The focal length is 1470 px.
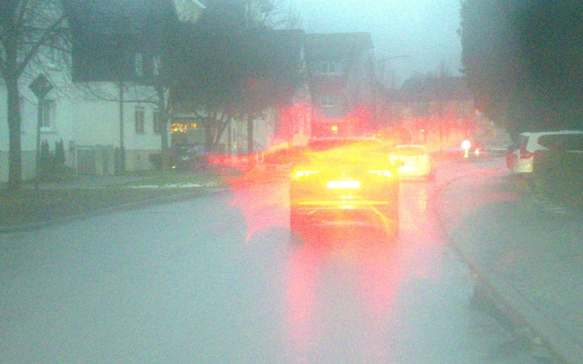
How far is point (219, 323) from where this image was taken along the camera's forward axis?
12.8 meters

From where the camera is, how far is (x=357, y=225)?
906 inches

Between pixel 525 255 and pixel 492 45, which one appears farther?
pixel 492 45

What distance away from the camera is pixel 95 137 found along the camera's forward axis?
72196 millimetres

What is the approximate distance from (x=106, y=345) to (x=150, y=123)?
211 feet

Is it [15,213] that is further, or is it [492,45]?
[492,45]

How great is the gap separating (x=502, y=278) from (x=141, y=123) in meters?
56.9

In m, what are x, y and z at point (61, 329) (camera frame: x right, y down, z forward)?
(-1.88, 1.19, 12.03)

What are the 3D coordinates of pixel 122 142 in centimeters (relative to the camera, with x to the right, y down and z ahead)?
(-826, -193, 7208)

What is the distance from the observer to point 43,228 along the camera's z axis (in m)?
27.5

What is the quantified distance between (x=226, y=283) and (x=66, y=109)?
46777 mm

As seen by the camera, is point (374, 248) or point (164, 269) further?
point (374, 248)

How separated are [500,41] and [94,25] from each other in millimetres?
11212

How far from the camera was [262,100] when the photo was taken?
7279 cm

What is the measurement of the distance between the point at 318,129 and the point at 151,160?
50871 mm

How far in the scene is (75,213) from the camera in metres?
30.9

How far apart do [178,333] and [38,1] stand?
18337 millimetres

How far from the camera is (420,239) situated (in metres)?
22.7

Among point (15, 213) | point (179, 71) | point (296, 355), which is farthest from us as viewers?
point (179, 71)

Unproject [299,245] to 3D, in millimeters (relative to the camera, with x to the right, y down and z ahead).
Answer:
(130, 981, 22908)

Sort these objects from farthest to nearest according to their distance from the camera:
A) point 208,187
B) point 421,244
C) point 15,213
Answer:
point 208,187 > point 15,213 > point 421,244

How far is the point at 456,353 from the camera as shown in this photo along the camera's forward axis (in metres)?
11.1

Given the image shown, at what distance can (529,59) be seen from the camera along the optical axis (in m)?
40.4
